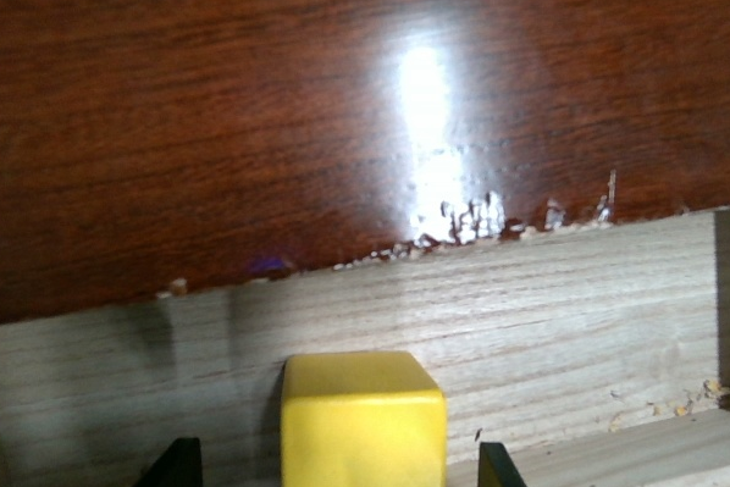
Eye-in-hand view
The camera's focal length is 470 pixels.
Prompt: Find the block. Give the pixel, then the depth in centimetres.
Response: column 363, row 450, 14 cm

